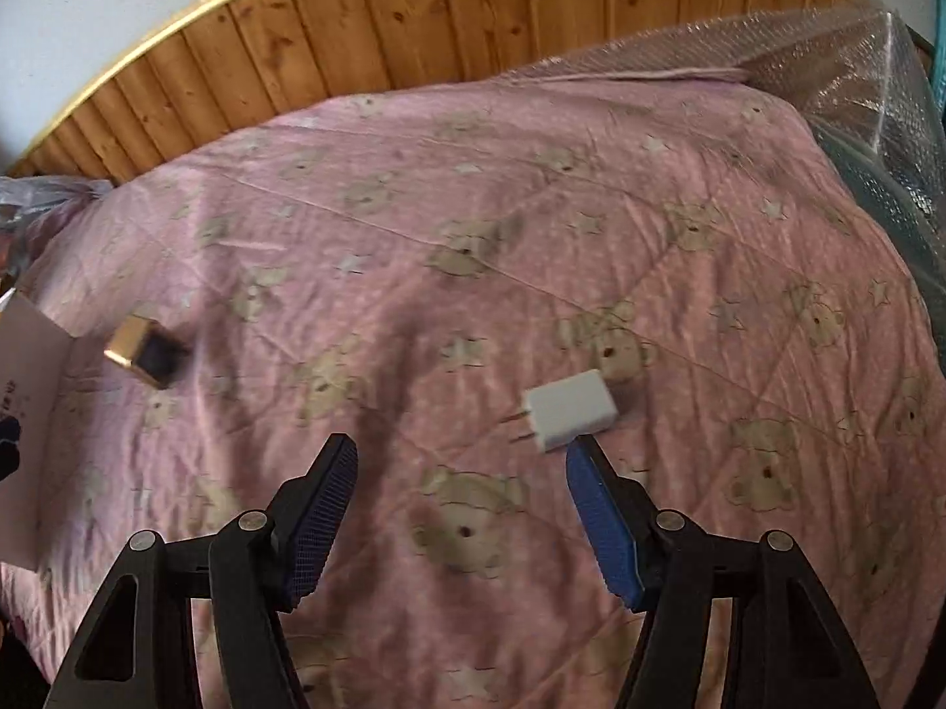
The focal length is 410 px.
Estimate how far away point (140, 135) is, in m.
0.479
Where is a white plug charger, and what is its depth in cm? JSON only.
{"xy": [570, 409], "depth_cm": 19.7}
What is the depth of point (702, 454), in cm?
18.5
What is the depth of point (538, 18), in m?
0.354
